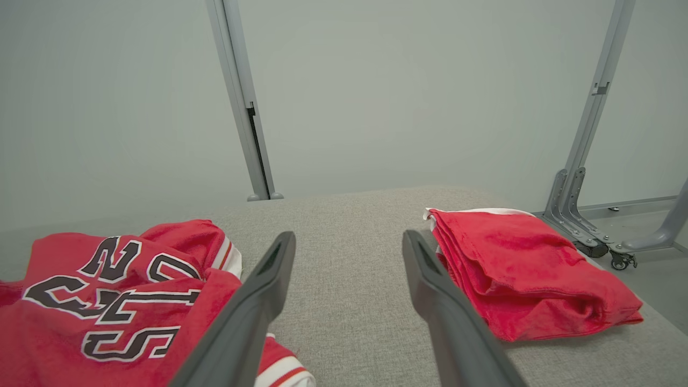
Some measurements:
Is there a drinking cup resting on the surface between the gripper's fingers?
No, there is no drinking cup there.
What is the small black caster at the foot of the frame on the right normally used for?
Rolling the frame across the floor
Straight-line distance, the folded red cloth seen at x=516, y=264 to the spot at x=198, y=107? Answer in a sentence.
The folded red cloth seen at x=516, y=264 and the spot at x=198, y=107 sit about 31.7 inches from each other.
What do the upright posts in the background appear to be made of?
The upright posts appear to be made of metal.
Which is further into the scene, the spot at x=139, y=208 or the spot at x=620, y=370? Answer in a sentence.
For the spot at x=139, y=208 versus the spot at x=620, y=370, the deeper object is the spot at x=139, y=208.
From this vantage point, how far off is the folded red cloth seen at x=516, y=264? Answer in a sentence.
Along the camera's viewing axis, the folded red cloth seen at x=516, y=264 is 9.3 inches out.
Is the spot at x=101, y=61 located more distant from the camera compared to the spot at x=335, y=291? Reply YES or NO.
YES
